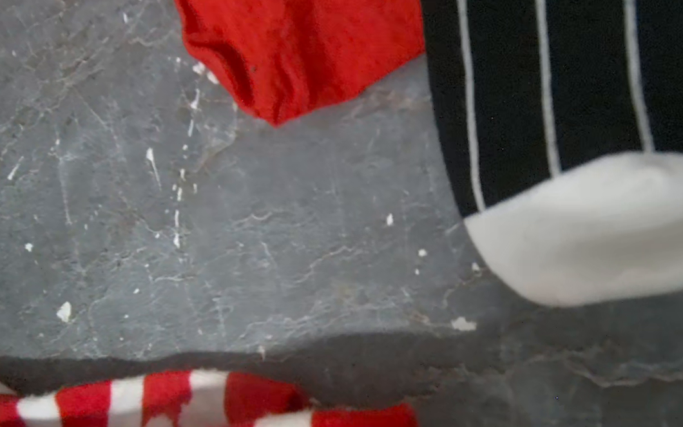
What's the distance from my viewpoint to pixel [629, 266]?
3.0 in

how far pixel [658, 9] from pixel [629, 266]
1.7 in

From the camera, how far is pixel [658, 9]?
2.9 in

